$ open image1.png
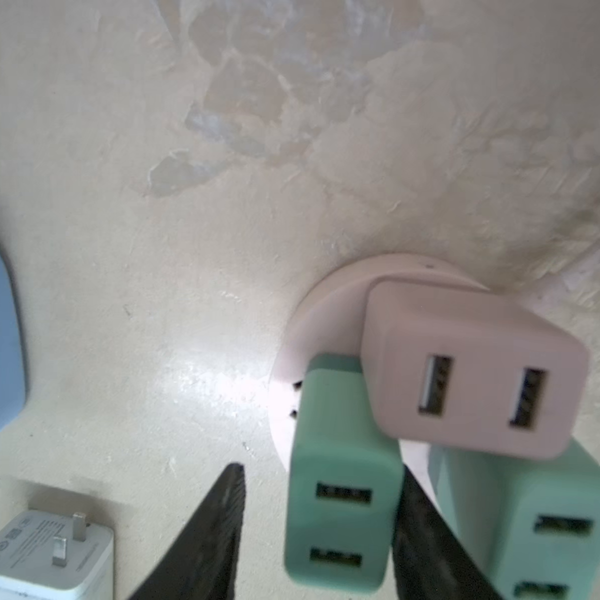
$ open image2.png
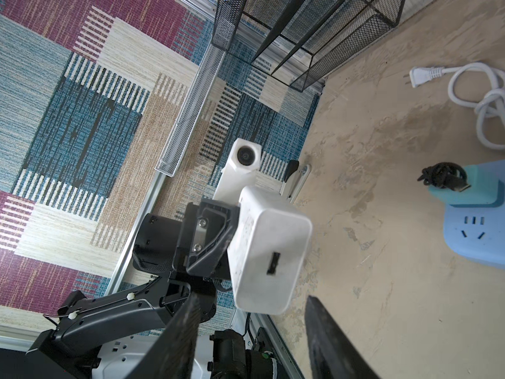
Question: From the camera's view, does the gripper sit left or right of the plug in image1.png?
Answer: Left.

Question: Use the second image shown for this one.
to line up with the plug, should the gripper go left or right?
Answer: Right.

